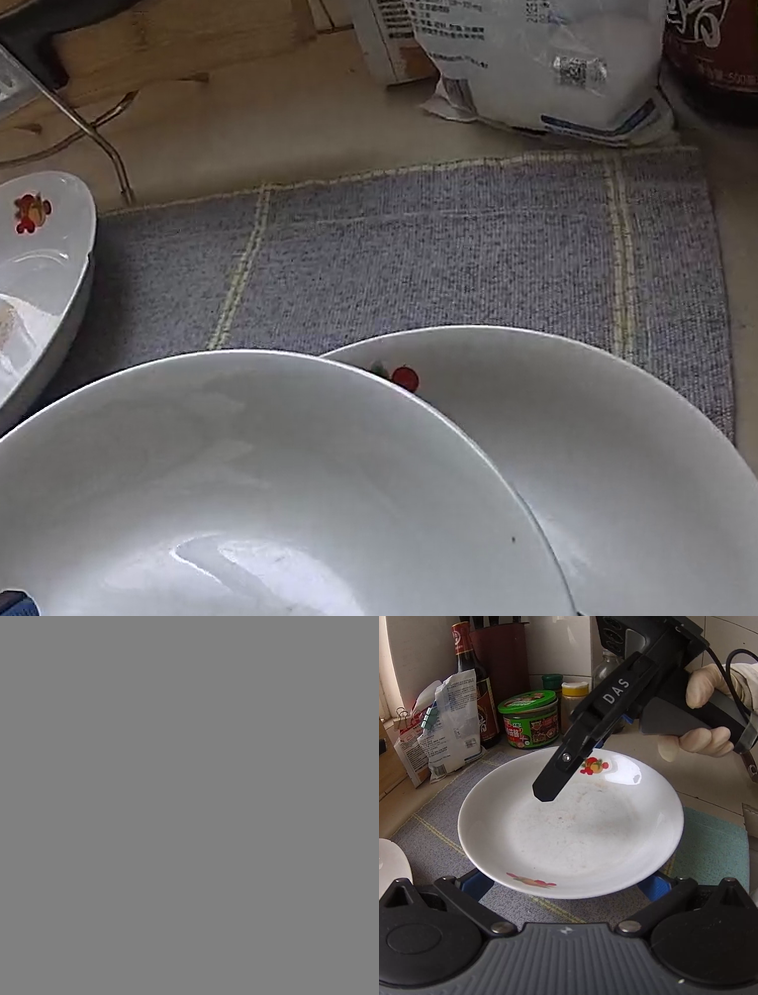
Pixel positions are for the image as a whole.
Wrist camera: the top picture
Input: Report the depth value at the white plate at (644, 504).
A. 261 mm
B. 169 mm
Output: B.
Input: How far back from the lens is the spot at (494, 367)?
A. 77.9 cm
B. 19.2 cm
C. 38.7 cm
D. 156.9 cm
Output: B.
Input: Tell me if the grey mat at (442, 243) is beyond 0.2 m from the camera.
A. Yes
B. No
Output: A.
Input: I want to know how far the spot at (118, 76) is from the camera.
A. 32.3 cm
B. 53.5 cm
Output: A.
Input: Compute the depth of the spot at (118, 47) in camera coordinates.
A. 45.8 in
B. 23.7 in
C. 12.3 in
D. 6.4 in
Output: C.
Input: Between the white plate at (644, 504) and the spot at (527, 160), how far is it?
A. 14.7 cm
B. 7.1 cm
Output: A.
